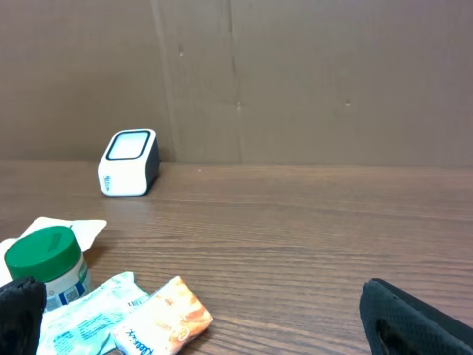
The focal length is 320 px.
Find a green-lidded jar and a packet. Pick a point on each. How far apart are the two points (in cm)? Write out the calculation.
Green-lidded jar: at (44, 255), depth ≈ 29.9 cm
Packet: at (170, 319), depth ≈ 27.6 cm
Gap in the image plane ≈ 13.1 cm
Depth gap = 29.9 - 27.6 = 2.3 cm
Total distance = √(gap in the image plane² + depth gap²) = √(13.1² + 2.3²) = 13.3 cm
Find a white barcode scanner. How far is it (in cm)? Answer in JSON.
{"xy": [129, 163], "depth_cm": 55.8}
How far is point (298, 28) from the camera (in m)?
0.514
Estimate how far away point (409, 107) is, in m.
0.512
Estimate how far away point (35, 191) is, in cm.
64.9
